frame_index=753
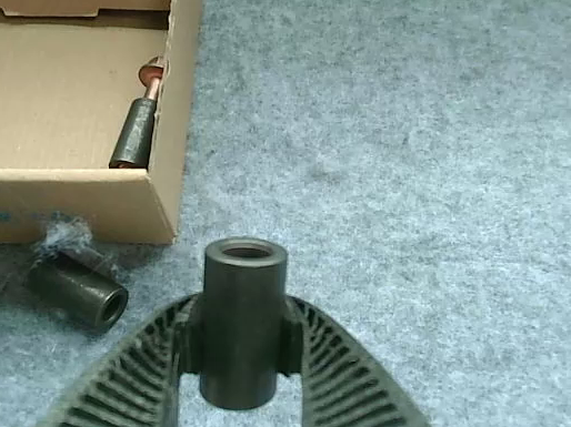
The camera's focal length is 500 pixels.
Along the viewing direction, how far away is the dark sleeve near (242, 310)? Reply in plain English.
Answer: Approximately 10.5 centimeters.
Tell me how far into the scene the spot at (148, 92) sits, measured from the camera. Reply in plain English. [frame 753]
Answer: That's 22.6 centimeters.
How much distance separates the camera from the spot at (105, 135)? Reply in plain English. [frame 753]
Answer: Depth: 23.1 centimeters.
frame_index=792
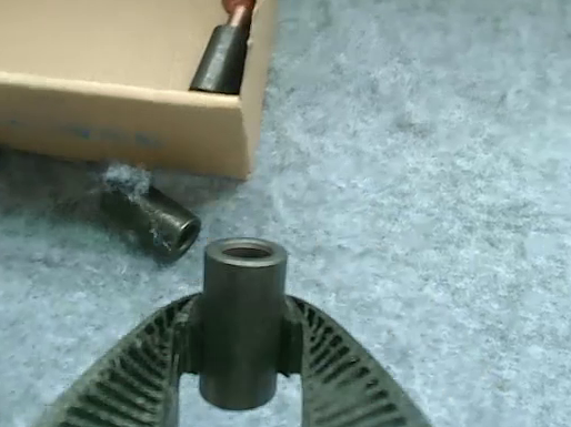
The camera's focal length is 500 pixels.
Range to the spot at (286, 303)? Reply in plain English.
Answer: Looks like 11.9 centimeters.
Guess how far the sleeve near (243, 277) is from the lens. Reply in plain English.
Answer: 10.3 centimeters.
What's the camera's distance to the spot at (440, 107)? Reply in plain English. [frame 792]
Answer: Approximately 21.7 centimeters.
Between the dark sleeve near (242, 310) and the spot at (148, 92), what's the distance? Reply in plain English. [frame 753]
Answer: That's roughly 15.2 centimeters.
